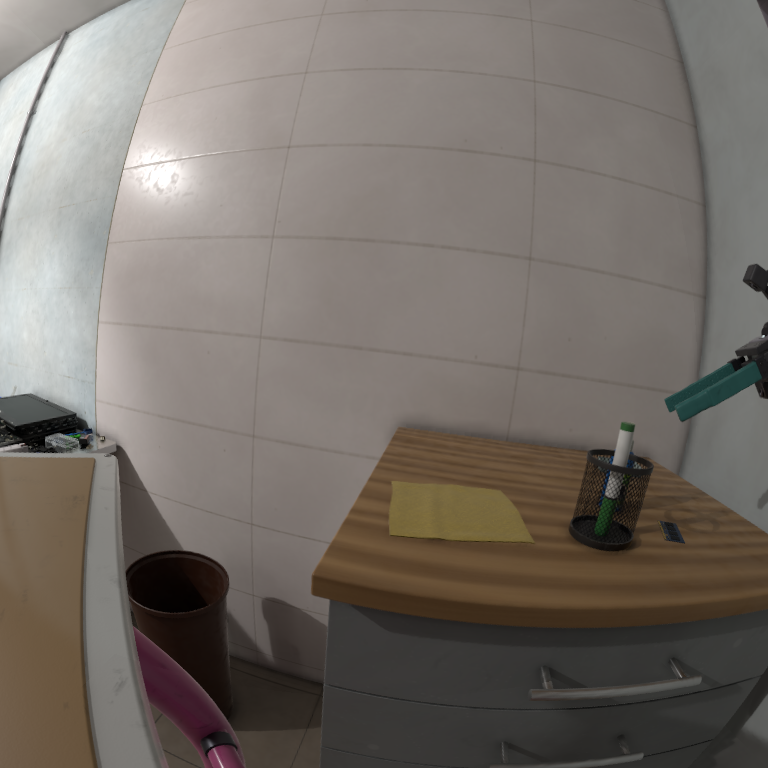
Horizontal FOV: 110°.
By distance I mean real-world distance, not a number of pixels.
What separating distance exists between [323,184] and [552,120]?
0.586 meters

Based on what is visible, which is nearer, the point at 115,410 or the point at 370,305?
the point at 370,305

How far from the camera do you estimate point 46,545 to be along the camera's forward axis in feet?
0.354

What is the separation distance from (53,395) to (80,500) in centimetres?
138.2

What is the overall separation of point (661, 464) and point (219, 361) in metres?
1.137

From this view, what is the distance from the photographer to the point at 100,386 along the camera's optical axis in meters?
1.028

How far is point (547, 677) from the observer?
0.933ft

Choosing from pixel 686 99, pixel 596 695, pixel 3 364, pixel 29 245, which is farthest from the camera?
pixel 3 364

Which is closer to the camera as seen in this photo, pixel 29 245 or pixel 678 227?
pixel 678 227

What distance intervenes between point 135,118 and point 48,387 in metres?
0.978

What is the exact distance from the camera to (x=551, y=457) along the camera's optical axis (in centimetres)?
75.0

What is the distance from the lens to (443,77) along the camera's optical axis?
78.8cm

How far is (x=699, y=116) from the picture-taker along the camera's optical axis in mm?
662

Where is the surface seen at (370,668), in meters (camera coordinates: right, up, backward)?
(-0.014, -0.285, -0.329)

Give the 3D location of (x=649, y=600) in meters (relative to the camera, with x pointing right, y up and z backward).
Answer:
(0.239, -0.195, -0.267)

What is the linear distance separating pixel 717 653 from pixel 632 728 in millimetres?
142

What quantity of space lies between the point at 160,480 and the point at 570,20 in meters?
1.792

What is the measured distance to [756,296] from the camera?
0.551 meters

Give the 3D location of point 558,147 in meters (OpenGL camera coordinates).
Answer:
(0.414, 0.561, -0.769)

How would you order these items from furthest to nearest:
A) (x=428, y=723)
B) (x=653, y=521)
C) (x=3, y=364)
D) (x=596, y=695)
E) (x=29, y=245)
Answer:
(x=3, y=364) > (x=29, y=245) > (x=653, y=521) > (x=428, y=723) > (x=596, y=695)

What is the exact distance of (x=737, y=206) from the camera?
0.585m

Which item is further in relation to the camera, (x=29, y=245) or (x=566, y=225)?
(x=29, y=245)

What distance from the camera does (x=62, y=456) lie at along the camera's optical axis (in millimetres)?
194
